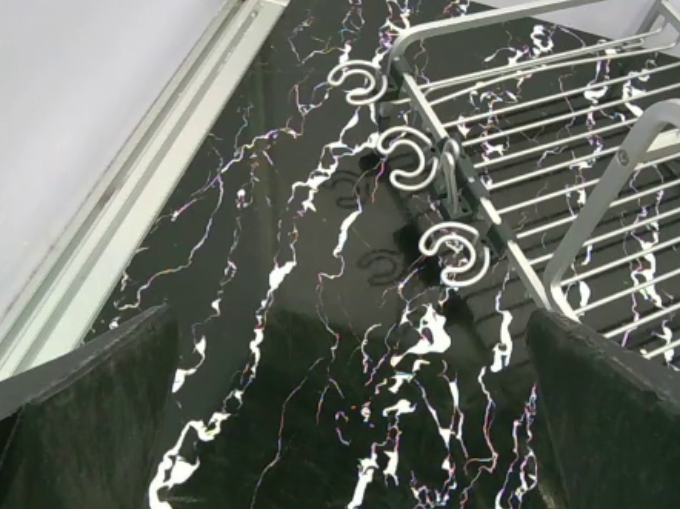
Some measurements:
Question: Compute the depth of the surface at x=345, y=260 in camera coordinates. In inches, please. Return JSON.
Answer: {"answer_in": 18.7}

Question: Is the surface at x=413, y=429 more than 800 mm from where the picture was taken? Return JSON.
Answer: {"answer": false}

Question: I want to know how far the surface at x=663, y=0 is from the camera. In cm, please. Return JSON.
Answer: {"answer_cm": 57.2}

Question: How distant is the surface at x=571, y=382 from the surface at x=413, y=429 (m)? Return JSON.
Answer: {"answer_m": 0.304}

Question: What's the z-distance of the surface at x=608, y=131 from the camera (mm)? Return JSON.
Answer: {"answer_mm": 570}

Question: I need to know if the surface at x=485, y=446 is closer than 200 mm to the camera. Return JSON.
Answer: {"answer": false}

